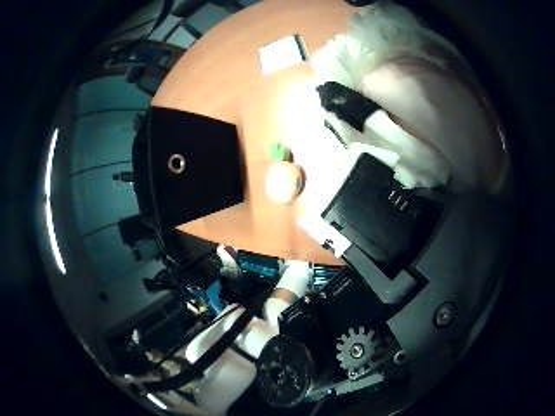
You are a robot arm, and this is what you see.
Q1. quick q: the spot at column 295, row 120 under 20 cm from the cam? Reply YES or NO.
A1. NO

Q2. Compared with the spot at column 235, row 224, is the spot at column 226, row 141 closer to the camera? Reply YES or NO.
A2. YES

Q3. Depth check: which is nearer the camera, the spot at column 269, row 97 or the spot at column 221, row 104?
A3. spot at column 269, row 97

